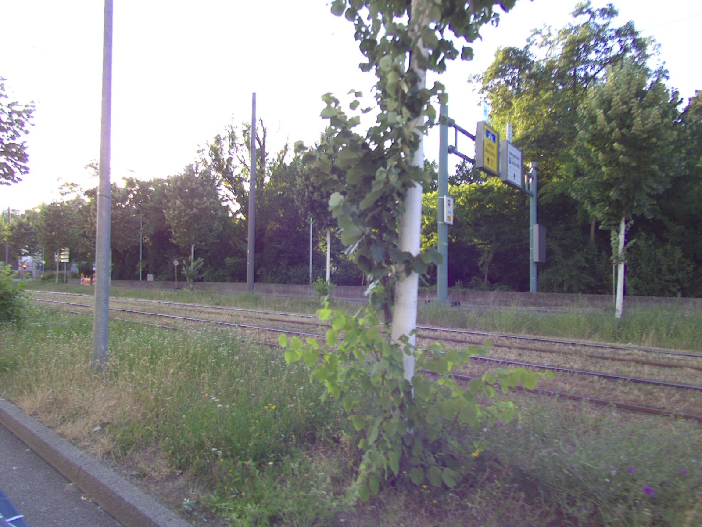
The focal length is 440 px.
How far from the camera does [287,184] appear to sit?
116 ft

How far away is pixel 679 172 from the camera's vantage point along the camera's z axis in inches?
457

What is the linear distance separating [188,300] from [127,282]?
3559cm

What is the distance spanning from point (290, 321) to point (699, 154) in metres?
11.5

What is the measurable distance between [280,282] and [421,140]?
1327 inches

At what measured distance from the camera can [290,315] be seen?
14276 millimetres

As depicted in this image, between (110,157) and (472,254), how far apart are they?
27.8 meters

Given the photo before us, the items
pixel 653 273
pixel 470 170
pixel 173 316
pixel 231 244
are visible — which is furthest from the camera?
pixel 470 170

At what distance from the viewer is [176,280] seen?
4577 centimetres

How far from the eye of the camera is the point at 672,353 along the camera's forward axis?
820cm

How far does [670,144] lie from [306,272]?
2707 centimetres

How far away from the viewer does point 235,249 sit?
4198cm

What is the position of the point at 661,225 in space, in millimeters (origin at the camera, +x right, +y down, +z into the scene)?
(16860, -2006, 24878)

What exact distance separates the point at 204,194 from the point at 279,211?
1111 centimetres

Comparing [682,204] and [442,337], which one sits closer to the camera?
[442,337]

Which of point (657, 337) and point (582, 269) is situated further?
point (582, 269)

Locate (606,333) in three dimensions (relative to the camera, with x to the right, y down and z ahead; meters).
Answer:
(5.88, 1.58, 10.47)

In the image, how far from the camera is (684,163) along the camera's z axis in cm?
1168

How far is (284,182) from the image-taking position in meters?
34.9

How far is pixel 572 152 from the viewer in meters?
12.1

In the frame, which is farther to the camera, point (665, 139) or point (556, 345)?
point (665, 139)

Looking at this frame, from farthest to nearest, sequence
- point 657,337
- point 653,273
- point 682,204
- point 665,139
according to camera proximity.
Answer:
point 682,204 > point 653,273 > point 665,139 > point 657,337

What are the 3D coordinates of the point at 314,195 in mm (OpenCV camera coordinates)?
(-1415, -2518, 16629)
